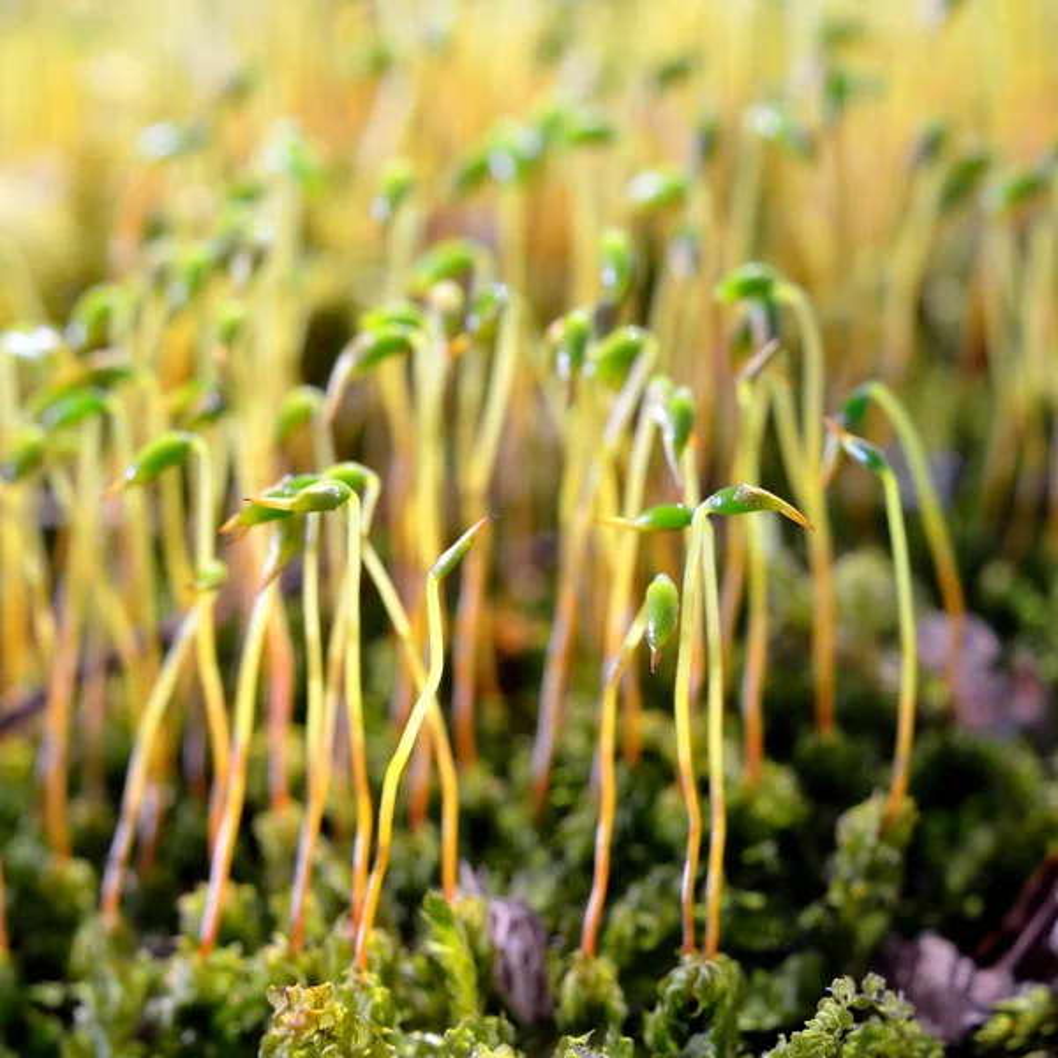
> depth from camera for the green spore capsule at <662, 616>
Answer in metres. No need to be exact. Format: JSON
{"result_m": 0.05}
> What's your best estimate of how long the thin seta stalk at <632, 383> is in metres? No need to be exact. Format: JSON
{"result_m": 0.02}
